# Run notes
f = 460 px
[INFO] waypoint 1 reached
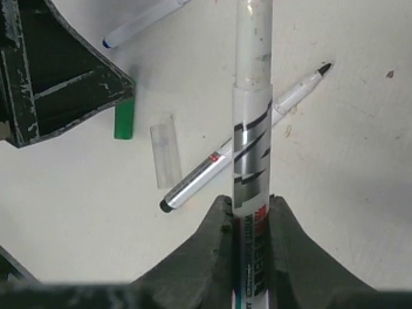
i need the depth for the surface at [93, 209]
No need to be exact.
From the lens, the surface at [93, 209] is about 0.34 metres away.
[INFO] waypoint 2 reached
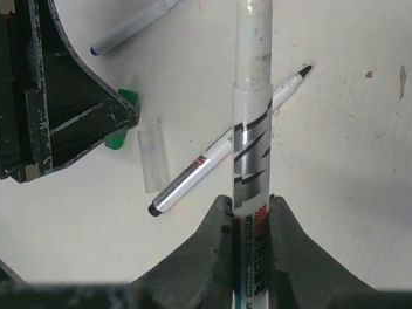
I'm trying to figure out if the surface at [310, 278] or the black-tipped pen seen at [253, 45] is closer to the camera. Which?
For the surface at [310, 278] versus the black-tipped pen seen at [253, 45], closer to the camera is the surface at [310, 278].
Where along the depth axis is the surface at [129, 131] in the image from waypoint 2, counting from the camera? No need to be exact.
The surface at [129, 131] in the image from waypoint 2 is at a depth of 0.31 metres.
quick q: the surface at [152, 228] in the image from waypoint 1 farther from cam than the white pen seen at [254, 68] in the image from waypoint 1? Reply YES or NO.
YES
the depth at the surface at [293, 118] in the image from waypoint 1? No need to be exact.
The distance between the lens and the surface at [293, 118] in the image from waypoint 1 is 0.24 metres.
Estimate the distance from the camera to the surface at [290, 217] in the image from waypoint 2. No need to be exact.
From where the picture was taken, the surface at [290, 217] in the image from waypoint 2 is about 0.12 metres away.
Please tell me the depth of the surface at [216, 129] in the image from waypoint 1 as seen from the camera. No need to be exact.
The depth of the surface at [216, 129] in the image from waypoint 1 is 0.27 metres.
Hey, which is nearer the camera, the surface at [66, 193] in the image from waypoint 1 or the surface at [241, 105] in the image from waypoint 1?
The nearer to the camera, of the surface at [66, 193] in the image from waypoint 1 and the surface at [241, 105] in the image from waypoint 1, is the surface at [241, 105] in the image from waypoint 1.
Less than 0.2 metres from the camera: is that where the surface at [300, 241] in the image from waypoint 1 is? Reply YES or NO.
YES
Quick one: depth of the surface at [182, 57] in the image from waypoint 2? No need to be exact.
The surface at [182, 57] in the image from waypoint 2 is at a depth of 0.28 metres.
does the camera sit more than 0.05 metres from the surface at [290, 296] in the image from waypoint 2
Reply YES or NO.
YES
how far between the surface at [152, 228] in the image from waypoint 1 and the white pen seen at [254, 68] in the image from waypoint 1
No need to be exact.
The vector from the surface at [152, 228] in the image from waypoint 1 to the white pen seen at [254, 68] in the image from waypoint 1 has a length of 0.21 metres.
